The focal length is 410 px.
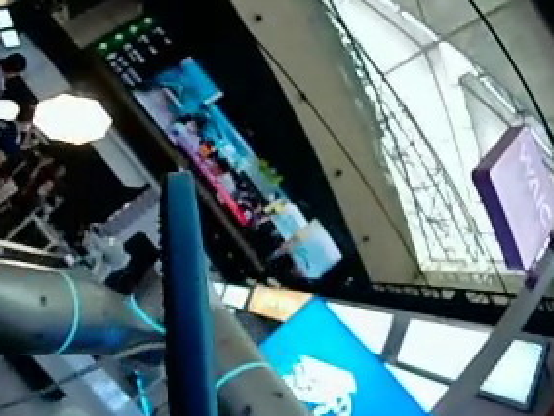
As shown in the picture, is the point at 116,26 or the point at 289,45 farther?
the point at 116,26

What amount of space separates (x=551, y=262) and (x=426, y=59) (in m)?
3.424

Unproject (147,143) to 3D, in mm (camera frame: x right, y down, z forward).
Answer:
(-2137, -1148, 6725)

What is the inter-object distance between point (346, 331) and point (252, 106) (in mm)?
5350

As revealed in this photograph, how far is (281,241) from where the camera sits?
271.67 inches

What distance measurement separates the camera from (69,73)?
6258 mm

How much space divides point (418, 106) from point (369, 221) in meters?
2.038

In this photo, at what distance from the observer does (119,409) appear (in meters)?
1.906

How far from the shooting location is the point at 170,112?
21.278 ft

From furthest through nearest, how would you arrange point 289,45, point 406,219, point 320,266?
point 320,266 → point 406,219 → point 289,45

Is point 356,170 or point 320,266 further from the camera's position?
point 320,266

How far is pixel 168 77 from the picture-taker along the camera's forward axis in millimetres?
6407

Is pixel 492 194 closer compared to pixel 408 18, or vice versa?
pixel 492 194

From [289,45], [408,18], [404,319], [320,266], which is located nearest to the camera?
[404,319]

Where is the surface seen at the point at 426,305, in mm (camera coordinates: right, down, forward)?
(2027, 1204, 5185)

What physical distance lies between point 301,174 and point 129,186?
282.5 centimetres

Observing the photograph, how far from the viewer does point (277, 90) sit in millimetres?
6024

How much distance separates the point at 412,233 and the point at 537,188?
4047 millimetres

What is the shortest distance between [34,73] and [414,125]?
6047 mm

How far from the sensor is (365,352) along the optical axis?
5.298 feet

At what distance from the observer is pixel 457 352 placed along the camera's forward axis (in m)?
3.101

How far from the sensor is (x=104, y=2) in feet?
20.165

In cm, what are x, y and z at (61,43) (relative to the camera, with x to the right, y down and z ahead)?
(-358.4, -312.4, 623.6)
